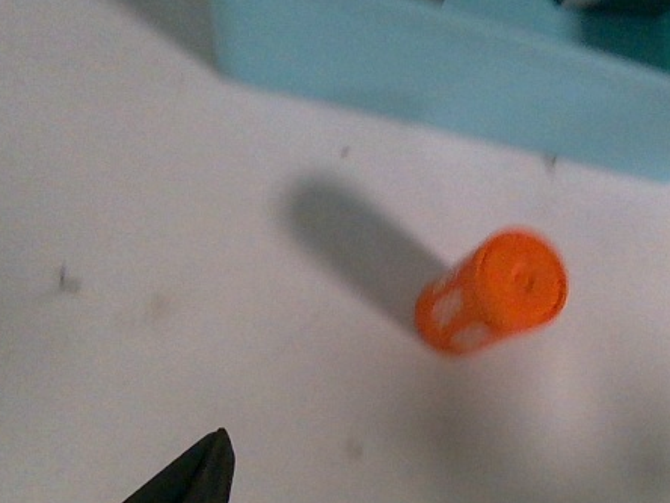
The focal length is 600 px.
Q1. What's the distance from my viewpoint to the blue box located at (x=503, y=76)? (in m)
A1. 0.293 m.

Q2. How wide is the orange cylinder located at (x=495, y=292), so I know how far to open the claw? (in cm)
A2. 3.9 cm.

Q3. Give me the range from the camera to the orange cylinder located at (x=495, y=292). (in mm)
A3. 249 mm.

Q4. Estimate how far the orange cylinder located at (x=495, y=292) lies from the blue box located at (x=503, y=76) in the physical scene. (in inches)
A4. 4.5 in.

